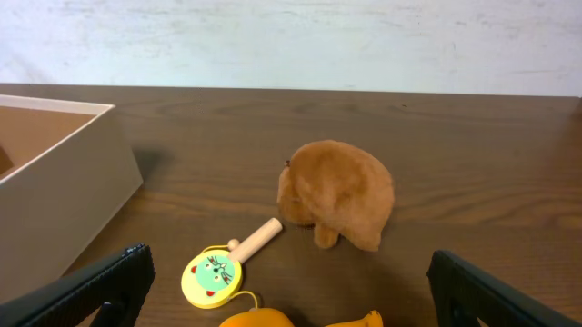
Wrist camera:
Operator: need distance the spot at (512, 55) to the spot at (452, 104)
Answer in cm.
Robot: They're about 14.6 centimetres apart.
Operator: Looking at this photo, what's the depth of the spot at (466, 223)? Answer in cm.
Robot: 30.3 centimetres or so.
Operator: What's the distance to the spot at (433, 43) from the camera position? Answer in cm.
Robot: Its depth is about 53.5 centimetres.
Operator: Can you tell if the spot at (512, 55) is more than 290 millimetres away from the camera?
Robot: Yes
